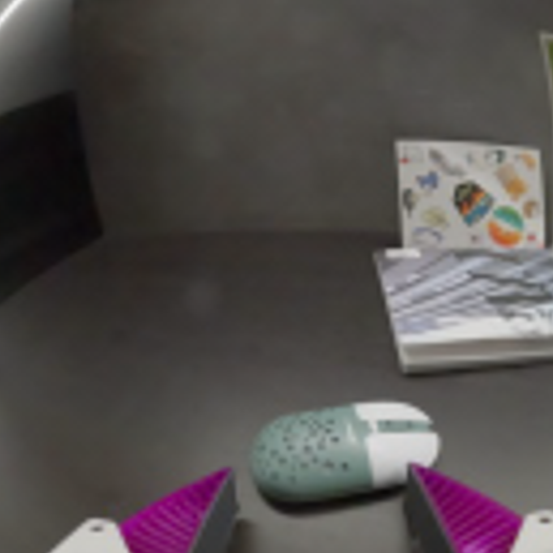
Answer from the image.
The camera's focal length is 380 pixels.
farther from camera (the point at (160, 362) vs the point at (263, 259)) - The point at (263, 259).
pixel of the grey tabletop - (216, 345)
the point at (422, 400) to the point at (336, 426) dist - 9.1 centimeters.
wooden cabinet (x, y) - No wooden cabinet in this image.
